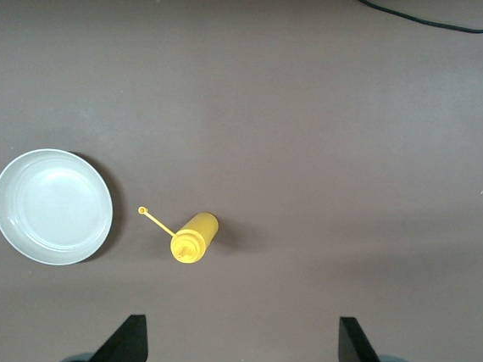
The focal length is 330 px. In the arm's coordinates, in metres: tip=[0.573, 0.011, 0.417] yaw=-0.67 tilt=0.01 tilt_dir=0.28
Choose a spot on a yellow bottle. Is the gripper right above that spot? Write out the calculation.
Yellow bottle: at (191, 242)
Going straight down, the gripper lands at: (258, 212)
Gap right in the image: about -0.086 m
Gap up in the image: about -0.017 m
Image right, in the arm's axes = (cos(yaw), sin(yaw)) = (cos(-0.67), sin(-0.67)) = (0.784, -0.621)
Image up, in the arm's axes = (-sin(yaw), cos(yaw)) = (0.621, 0.784)
Move = gap right * image right + gap up * image up = -0.086 * (0.784, -0.621) + (-0.017) * (0.621, 0.784) = (-0.078, 0.040) m
New position = tip + move = (0.573, 0.011) + (-0.078, 0.040) = (0.495, 0.051) m
Distance to move = sqrt((-0.078)^2 + 0.040^2) = 0.088 m
Lined up (within 0.02 m)? 0.088 >= 0.02, so no
